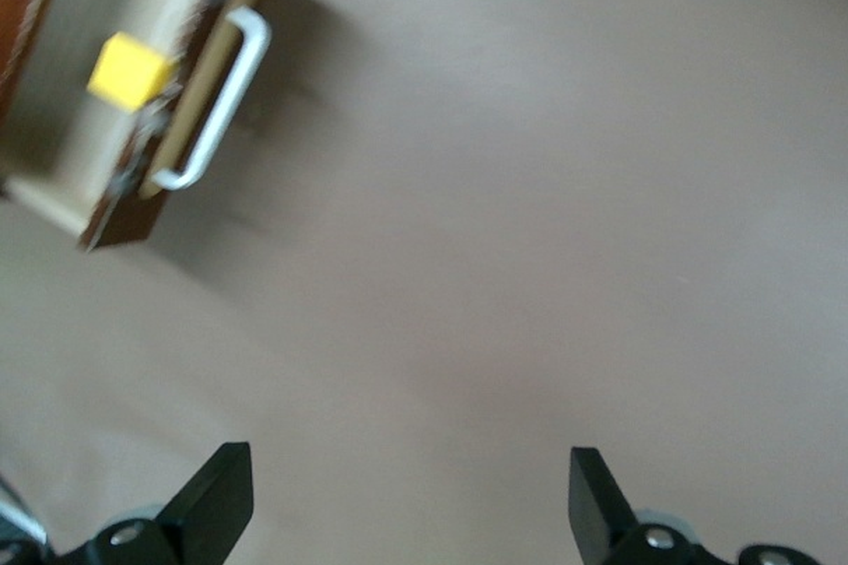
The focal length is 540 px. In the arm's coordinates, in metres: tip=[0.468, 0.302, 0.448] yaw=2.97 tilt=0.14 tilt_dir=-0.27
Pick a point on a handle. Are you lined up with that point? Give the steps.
Handle: at (244, 17)
Spot straight below the gripper: (494, 275)
Offset right in the image ~ -0.209 m
Offset up in the image ~ 0.243 m
Image right, in the arm's axes = (cos(yaw), sin(yaw)) = (cos(2.97), sin(2.97)) = (-0.985, 0.171)
Image up, in the arm's axes = (-sin(yaw), cos(yaw)) = (-0.171, -0.985)
Move = offset right * image right + offset up * image up = -0.209 * (-0.985, 0.171) + 0.243 * (-0.171, -0.985) = (0.164, -0.275) m
Goal = tip + move = (0.468, 0.302) + (0.164, -0.275) = (0.632, 0.027) m
Distance to move = sqrt(0.164**2 + (-0.275)**2) = 0.320 m
Lined up (within 0.02 m)? 0.320 >= 0.02, so no
